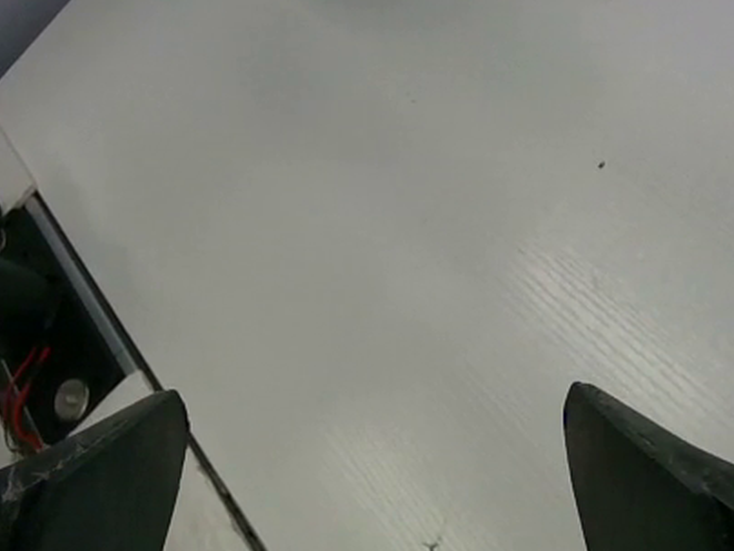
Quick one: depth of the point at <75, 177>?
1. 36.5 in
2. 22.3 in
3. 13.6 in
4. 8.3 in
2

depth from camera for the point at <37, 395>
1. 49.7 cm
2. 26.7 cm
1

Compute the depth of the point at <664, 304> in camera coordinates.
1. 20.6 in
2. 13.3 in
2

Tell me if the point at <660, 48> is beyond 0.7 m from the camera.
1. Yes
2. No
2

